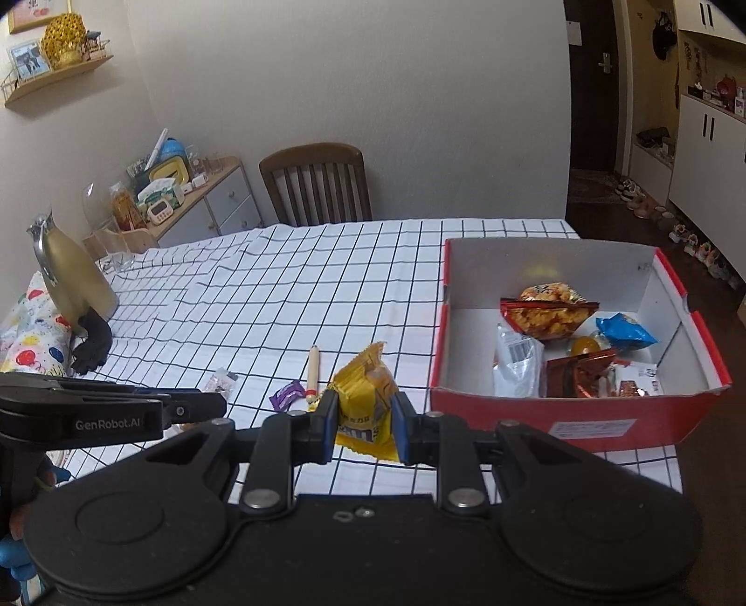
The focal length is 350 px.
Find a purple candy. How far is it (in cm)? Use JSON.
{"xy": [291, 392], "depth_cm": 39.0}
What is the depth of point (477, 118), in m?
1.023
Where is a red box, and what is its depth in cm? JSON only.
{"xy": [630, 278], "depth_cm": 34.4}
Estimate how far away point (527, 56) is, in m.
0.818
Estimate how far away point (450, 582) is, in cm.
3.7
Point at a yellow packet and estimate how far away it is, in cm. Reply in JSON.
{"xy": [363, 386], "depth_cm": 13.9}
